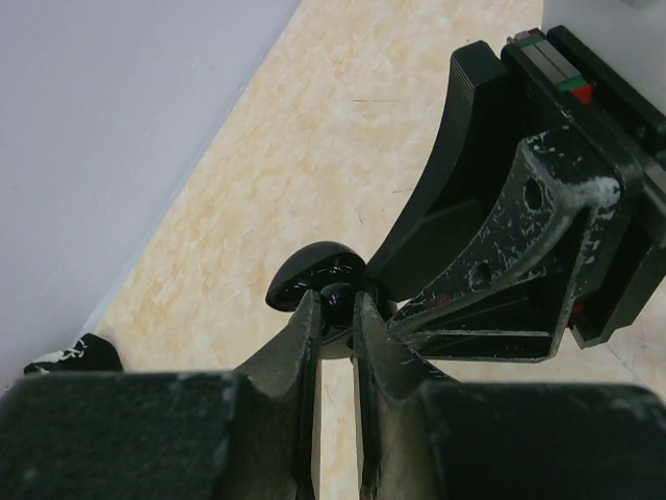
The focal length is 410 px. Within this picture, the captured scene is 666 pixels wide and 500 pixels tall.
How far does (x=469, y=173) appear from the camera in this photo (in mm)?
136

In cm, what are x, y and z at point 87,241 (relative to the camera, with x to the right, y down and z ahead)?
(-37.3, -1.4, 60.0)

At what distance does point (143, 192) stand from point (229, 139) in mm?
157

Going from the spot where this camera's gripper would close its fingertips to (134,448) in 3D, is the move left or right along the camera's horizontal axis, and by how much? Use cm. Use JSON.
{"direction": "left", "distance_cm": 1.6}

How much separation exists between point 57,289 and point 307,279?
1.944ft

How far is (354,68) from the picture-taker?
0.56 metres

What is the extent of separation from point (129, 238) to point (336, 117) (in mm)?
379

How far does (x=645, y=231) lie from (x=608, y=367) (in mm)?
260

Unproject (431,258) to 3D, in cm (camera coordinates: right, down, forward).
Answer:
(3.8, 0.3, 16.8)

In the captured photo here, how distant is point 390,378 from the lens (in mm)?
74

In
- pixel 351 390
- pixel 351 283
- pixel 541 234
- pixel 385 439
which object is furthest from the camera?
pixel 351 390

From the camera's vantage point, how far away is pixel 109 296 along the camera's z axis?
64.8 centimetres

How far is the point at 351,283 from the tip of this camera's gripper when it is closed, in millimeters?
18

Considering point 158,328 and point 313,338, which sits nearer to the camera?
point 313,338

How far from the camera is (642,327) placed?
0.30 meters

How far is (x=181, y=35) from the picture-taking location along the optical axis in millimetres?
579

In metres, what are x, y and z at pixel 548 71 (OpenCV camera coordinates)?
(0.054, -0.046, 0.103)

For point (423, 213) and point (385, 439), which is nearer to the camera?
point (385, 439)

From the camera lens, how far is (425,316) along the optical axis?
140 millimetres

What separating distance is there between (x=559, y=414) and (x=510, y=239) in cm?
8.1

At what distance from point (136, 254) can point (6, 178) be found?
0.20 m

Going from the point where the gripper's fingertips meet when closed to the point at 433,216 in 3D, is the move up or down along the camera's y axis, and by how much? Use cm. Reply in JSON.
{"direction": "up", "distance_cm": 3.2}

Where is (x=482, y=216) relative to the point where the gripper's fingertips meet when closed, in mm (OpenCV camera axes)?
(53, -32, 4)

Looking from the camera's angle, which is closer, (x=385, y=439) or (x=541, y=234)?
(x=385, y=439)

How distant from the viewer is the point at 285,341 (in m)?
0.10

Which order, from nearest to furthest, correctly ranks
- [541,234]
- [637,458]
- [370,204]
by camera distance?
[637,458]
[541,234]
[370,204]

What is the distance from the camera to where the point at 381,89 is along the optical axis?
1.710 feet
